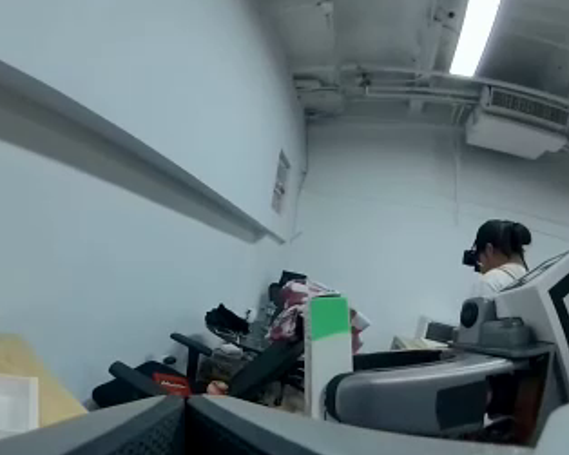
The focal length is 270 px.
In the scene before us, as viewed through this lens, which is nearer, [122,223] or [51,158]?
[51,158]

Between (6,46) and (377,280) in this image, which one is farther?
(377,280)

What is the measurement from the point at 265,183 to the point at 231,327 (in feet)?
3.962

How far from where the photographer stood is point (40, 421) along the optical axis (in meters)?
0.277

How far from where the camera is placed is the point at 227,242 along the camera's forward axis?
6.641 ft

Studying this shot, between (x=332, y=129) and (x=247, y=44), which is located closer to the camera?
(x=247, y=44)

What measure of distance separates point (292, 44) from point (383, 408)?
292.5 cm

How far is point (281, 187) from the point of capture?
2.738m

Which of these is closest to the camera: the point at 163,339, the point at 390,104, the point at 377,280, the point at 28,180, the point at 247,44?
the point at 28,180

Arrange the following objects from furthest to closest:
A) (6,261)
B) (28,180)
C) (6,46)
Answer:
(28,180) → (6,261) → (6,46)

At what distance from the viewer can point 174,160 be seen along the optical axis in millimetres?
1092

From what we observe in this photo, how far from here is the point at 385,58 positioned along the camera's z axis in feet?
8.471

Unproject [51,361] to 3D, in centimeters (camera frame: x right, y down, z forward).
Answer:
(-81.2, 49.0, 66.5)

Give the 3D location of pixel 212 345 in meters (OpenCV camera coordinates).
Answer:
(-0.524, 0.938, 2.001)

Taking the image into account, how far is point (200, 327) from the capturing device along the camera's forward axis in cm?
177.4

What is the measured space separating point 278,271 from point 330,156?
1.502 metres

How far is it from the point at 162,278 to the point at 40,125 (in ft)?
3.077

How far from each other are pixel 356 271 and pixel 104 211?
107.79 inches

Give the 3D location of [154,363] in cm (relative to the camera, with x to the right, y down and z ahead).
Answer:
(-62.7, 70.5, 118.0)

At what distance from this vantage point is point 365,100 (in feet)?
11.100

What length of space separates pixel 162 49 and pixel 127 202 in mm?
652

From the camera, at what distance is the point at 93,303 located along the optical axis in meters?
0.869

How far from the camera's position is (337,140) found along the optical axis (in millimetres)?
3482
